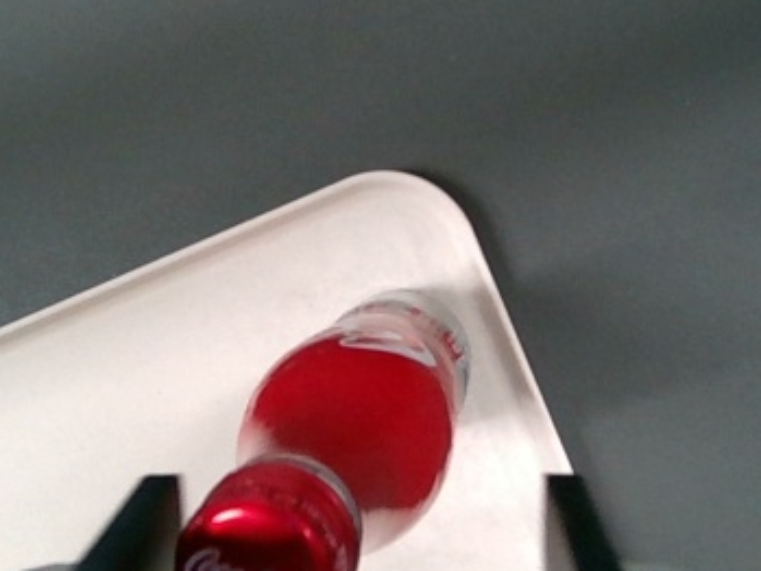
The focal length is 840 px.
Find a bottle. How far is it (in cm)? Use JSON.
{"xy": [347, 421], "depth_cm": 17.9}
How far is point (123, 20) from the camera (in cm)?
32.0
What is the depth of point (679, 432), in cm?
30.5
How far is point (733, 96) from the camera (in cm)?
30.2
